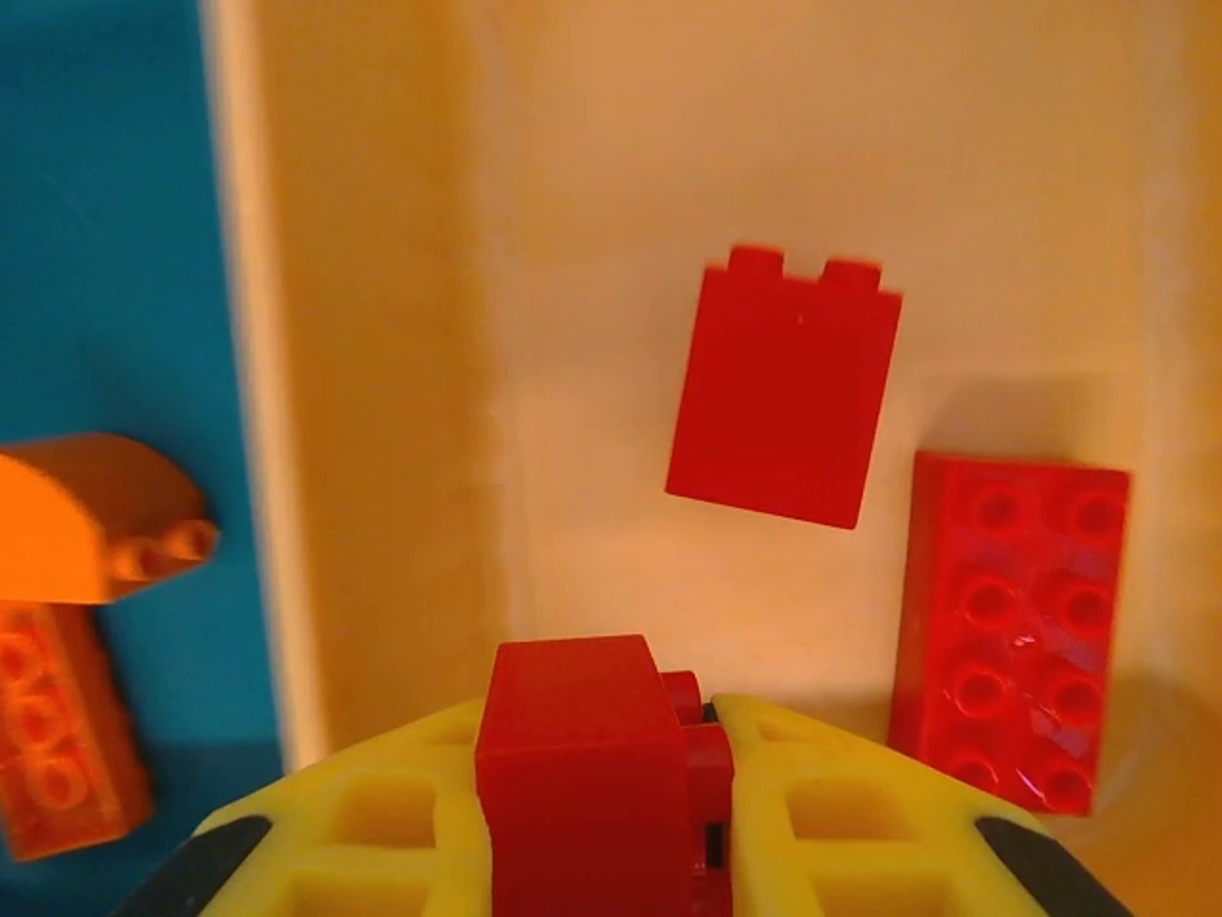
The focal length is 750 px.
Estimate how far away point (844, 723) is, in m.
0.157
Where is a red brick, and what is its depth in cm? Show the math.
Pixel: (583, 767)
Edges: (476, 776), (732, 776)
Span in the image = 732 - 476 = 256 px
Real span ≈ 2.3 cm
Distance from the camera = focal length * real span / span in the image = 750 * 2.3 / 256 = 6.7 cm
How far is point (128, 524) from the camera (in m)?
0.154
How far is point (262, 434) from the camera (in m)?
0.100
